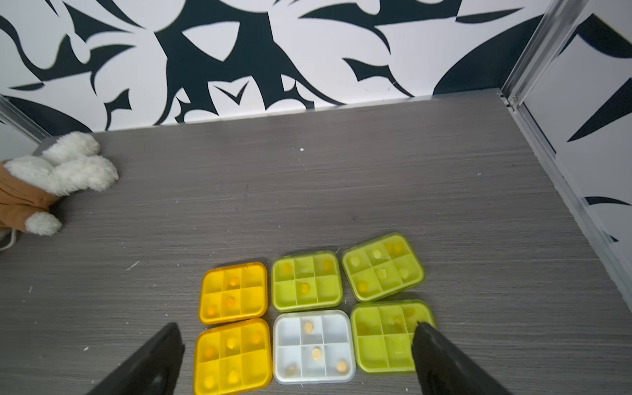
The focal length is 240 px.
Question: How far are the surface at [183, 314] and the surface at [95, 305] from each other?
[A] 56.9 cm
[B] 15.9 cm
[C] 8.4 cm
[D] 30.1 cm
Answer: B

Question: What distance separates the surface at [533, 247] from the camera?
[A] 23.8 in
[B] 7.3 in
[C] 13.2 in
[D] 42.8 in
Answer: C

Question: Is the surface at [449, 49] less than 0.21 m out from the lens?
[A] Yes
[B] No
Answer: B

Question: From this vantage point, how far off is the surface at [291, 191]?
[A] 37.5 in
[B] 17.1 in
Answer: B

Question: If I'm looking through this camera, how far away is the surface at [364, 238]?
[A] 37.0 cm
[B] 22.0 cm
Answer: A

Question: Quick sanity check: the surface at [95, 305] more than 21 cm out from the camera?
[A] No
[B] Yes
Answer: B

